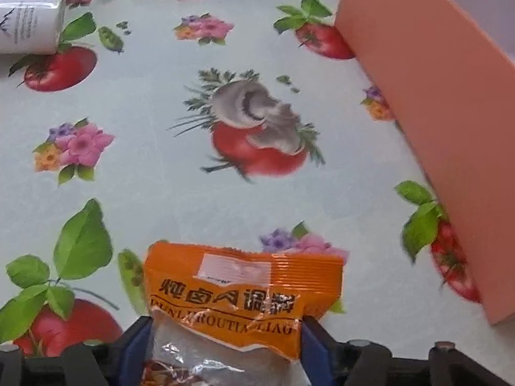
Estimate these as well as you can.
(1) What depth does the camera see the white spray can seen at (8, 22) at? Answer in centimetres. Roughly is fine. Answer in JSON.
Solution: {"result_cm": 25}
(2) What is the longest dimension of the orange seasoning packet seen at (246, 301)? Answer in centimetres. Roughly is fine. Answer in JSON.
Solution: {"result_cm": 7}
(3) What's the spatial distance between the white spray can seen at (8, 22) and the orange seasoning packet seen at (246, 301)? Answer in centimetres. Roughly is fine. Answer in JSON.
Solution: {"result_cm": 30}
